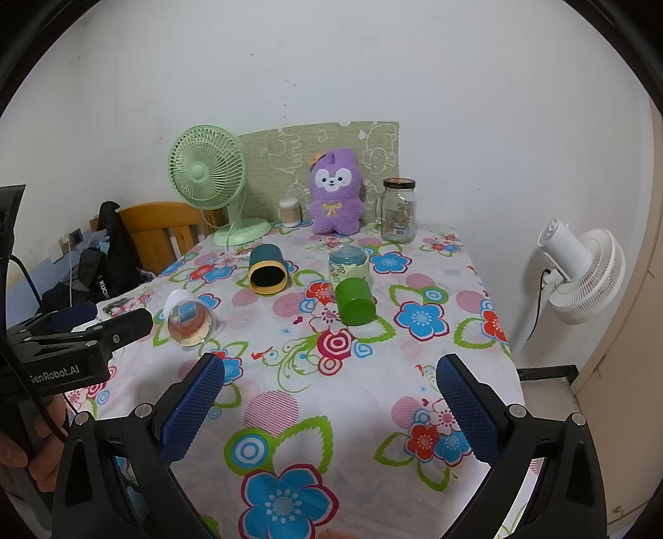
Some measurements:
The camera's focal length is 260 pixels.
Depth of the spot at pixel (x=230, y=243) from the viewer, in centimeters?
~63.1cm.
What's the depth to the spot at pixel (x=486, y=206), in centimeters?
~59.1cm.
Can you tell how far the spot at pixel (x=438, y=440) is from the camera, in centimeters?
~19.2cm.
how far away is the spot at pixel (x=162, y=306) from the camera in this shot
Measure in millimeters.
~416mm.
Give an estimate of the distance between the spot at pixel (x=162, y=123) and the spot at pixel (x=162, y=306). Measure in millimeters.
~703mm.
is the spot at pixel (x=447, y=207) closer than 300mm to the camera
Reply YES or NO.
NO.
